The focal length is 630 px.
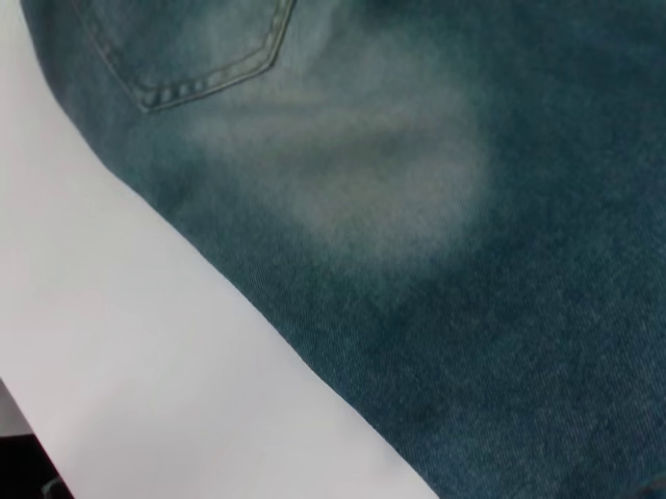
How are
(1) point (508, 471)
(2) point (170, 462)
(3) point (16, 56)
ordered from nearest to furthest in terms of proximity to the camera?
1. (1) point (508, 471)
2. (2) point (170, 462)
3. (3) point (16, 56)

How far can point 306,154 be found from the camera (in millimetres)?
257

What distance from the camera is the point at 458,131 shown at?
228mm

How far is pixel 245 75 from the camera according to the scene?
27.9 centimetres

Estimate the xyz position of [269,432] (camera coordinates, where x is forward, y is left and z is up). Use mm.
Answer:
(247, 28, -71)

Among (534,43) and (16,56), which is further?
(16,56)

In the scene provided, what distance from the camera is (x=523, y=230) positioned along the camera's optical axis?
21.3cm

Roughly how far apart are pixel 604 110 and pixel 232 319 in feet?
0.528

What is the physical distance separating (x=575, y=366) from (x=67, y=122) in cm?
27.6

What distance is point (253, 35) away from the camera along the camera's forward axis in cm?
27.9

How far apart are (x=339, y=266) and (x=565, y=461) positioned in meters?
0.102

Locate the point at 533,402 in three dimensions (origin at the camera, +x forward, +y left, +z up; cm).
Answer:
(20.4, -6.2, -4.9)

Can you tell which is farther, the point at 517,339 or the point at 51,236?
the point at 51,236

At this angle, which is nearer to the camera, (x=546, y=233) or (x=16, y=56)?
(x=546, y=233)

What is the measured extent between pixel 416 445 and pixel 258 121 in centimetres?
14.7

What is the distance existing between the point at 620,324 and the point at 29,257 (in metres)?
0.283

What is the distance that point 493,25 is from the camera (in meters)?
0.229

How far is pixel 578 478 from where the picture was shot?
0.195m

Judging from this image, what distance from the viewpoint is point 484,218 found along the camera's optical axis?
0.220 meters

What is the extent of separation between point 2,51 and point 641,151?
1.147 feet

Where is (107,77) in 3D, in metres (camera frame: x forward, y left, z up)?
(0.318, 0.116, 0.087)

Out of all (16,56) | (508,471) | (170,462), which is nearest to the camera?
(508,471)

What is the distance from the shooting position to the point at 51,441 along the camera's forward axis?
0.989 feet
